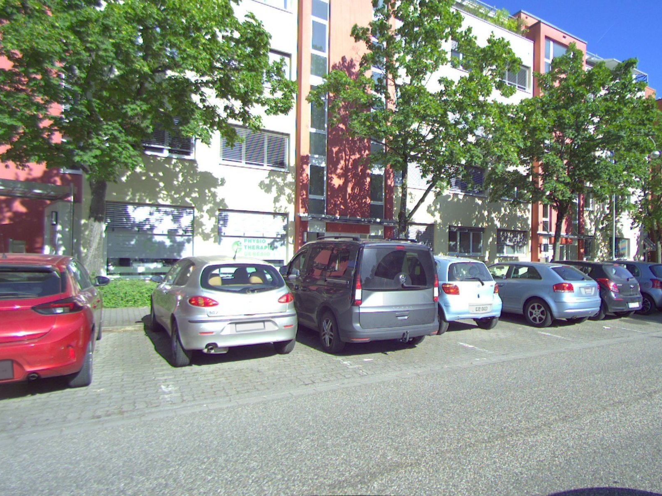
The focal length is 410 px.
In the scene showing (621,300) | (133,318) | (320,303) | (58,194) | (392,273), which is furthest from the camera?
(58,194)

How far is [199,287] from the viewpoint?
17.7 feet

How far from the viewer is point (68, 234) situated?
50.8 feet

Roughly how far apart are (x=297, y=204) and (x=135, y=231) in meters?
6.29

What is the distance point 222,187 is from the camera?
660 inches

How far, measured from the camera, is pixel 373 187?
20.7 m

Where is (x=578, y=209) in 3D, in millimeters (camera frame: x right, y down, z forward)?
(17101, -2530, 27048)

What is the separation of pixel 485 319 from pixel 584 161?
40.6 feet

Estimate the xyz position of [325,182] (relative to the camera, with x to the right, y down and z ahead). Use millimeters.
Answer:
(-247, -2814, 18335)

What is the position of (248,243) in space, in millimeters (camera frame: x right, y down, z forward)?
(-3438, -171, 17476)

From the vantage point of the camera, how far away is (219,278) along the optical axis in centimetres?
573

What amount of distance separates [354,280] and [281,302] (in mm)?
1116

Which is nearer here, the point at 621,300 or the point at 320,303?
the point at 320,303

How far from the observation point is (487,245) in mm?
23668

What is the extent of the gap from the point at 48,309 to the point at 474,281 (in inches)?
268

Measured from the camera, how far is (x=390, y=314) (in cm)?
616

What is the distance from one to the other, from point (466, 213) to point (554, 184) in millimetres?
6718

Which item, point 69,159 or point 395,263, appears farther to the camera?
point 69,159

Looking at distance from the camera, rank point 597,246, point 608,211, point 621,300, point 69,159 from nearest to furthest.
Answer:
point 621,300 → point 69,159 → point 608,211 → point 597,246

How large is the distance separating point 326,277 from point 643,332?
23.0ft

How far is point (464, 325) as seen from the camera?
27.7 feet

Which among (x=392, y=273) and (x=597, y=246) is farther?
(x=597, y=246)

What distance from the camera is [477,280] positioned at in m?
8.04
